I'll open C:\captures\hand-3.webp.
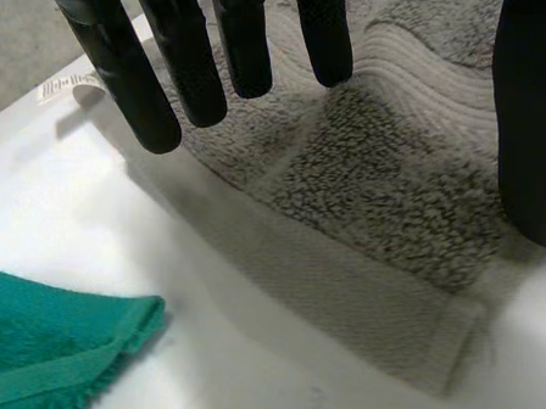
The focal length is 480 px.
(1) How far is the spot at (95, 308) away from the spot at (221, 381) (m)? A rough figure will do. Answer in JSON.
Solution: {"result_m": 0.05}
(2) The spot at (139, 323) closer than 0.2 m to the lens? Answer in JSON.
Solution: {"result": true}
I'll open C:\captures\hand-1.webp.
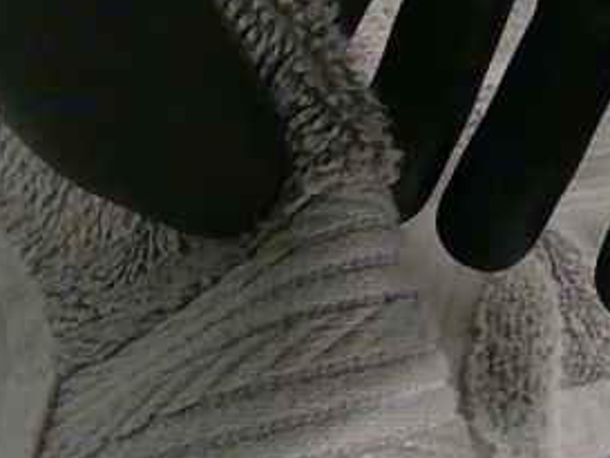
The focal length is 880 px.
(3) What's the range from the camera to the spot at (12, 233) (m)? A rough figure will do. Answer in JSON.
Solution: {"result_m": 0.13}
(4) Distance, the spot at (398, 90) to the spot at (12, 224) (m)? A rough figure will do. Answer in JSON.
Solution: {"result_m": 0.06}
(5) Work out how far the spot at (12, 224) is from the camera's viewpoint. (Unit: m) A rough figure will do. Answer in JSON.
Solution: {"result_m": 0.13}
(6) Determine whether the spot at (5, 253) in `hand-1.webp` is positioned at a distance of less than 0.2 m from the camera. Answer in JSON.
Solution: {"result": true}
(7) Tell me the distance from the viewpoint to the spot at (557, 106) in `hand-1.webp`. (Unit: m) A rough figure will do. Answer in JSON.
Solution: {"result_m": 0.13}
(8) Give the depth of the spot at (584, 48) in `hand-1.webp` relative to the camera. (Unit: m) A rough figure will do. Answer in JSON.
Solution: {"result_m": 0.12}
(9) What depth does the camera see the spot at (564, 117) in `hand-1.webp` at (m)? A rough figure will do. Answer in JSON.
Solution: {"result_m": 0.13}
